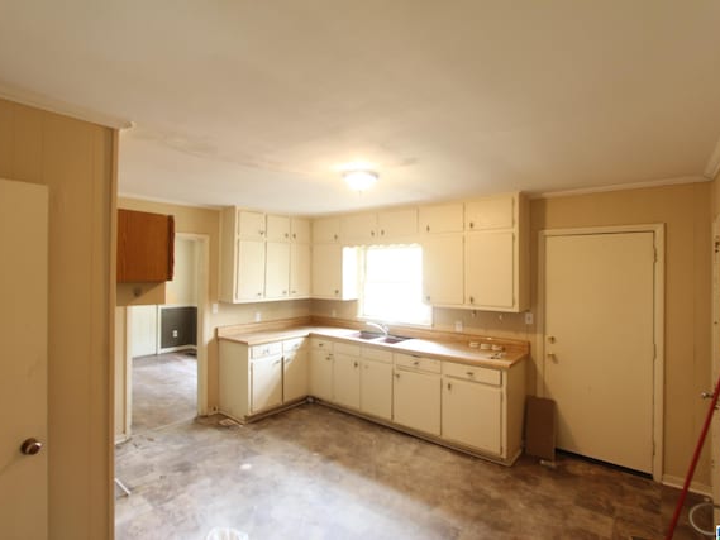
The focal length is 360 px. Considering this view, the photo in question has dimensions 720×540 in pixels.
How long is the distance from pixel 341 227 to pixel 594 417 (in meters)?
3.42

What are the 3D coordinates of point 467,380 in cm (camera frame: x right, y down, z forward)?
(100, 103, 345)

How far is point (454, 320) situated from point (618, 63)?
3119 mm

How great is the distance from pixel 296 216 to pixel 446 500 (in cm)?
368

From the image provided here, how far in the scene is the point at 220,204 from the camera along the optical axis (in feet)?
13.6

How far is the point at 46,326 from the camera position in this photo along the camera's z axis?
5.20 feet

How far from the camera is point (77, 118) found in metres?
1.75

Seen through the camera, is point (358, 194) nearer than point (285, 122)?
No

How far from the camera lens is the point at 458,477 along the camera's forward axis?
10.2 feet

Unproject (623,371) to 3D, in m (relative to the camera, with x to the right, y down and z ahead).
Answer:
(2.29, 0.88, 3.26)

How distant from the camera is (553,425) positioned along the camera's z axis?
3.46m

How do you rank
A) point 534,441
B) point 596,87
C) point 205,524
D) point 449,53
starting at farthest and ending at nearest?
point 534,441, point 205,524, point 596,87, point 449,53

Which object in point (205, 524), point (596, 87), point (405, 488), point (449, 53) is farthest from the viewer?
point (405, 488)

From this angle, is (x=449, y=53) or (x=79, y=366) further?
(x=79, y=366)

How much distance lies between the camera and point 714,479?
8.76 feet

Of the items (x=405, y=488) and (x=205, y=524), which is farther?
(x=405, y=488)

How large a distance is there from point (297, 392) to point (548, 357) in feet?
9.53

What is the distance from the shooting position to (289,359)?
4.53m

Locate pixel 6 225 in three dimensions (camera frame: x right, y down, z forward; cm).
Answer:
(-147, -18, 147)

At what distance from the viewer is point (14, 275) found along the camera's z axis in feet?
4.91

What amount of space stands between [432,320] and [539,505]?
6.65ft

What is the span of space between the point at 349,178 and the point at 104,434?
7.14 feet

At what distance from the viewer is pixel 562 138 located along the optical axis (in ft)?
6.95
